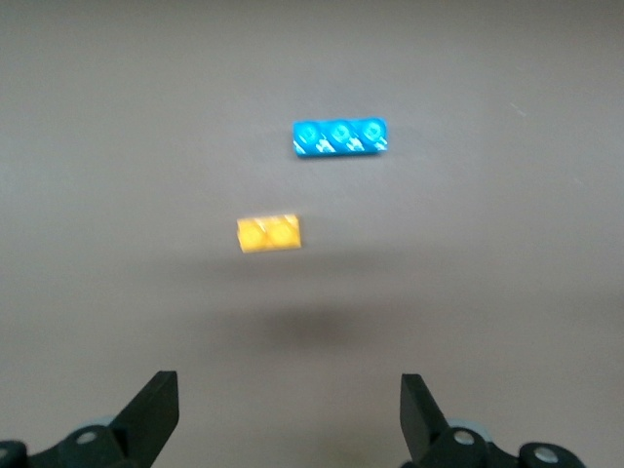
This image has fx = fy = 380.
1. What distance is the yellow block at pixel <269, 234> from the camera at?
404 millimetres
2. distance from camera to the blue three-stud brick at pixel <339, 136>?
378 millimetres
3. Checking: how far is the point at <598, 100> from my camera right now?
417 millimetres
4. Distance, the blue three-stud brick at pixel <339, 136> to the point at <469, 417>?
370 millimetres
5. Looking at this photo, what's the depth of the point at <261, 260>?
441 millimetres
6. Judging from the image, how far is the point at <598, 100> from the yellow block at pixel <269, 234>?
393 millimetres
